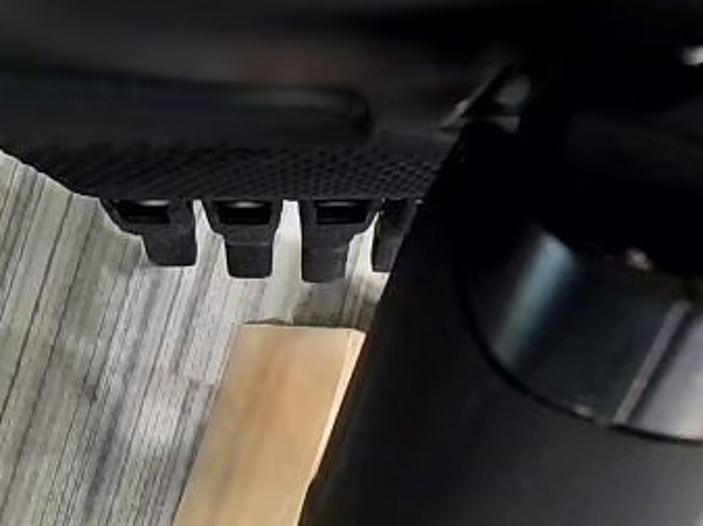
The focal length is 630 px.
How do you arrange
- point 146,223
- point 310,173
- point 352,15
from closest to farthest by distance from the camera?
point 352,15 < point 310,173 < point 146,223

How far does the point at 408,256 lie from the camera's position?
70mm

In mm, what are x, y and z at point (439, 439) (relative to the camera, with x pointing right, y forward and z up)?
(9, 66, -19)

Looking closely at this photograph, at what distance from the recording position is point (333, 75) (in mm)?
58

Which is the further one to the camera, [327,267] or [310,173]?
[327,267]

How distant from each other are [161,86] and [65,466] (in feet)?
1.78

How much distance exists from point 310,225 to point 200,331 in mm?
448

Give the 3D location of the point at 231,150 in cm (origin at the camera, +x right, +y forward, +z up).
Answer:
(-1.6, 8.6, 1.5)

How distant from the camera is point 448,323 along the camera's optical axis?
0.06 metres

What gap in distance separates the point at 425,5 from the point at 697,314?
3.4 centimetres

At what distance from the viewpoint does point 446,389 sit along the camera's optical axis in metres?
0.06

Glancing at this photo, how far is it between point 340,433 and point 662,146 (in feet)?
0.16

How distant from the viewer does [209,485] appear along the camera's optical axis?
1.881 feet

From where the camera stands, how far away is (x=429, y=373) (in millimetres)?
66

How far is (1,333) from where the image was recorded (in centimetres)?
49.3

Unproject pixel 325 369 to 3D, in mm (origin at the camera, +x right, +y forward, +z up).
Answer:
(-23, 538, -93)

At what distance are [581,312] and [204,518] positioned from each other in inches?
22.95

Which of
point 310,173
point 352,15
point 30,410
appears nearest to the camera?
point 352,15

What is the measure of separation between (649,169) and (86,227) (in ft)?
1.75

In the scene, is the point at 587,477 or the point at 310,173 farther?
the point at 310,173

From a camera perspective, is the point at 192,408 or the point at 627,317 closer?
the point at 627,317

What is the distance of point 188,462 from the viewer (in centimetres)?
56.6

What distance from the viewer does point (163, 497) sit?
55.3 cm
